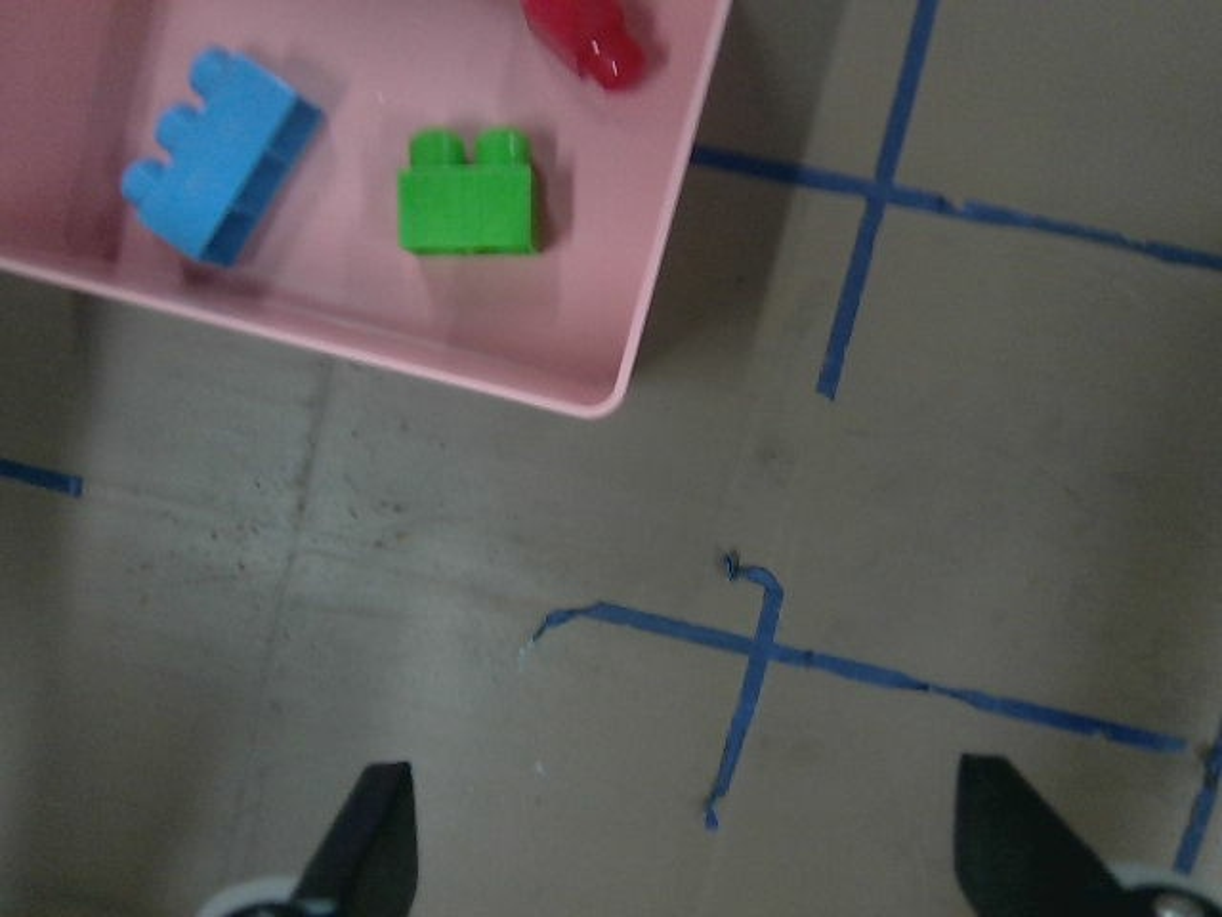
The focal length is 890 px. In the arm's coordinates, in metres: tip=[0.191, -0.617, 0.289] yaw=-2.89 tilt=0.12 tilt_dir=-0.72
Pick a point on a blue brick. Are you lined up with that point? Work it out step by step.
Blue brick: at (235, 148)
Spot straight below the gripper: (681, 565)
Gap right in the image ≈ -0.204 m
Gap up in the image ≈ 0.205 m
Image right, in the arm's axes = (cos(yaw), sin(yaw)) = (cos(-2.89), sin(-2.89)) = (-0.969, -0.249)
Image up, in the arm's axes = (-sin(yaw), cos(yaw)) = (0.249, -0.969)
Move = gap right × image right + gap up × image up = -0.204 × (-0.969, -0.249) + 0.205 × (0.249, -0.969) = (0.249, -0.148) m
Target = tip + move = (0.191, -0.617) + (0.249, -0.148) = (0.440, -0.765) m
Length of the move = √(0.249² + (-0.148)²) = 0.290 m
Lined up (within 0.02 m)? 0.290 ≥ 0.02, so no
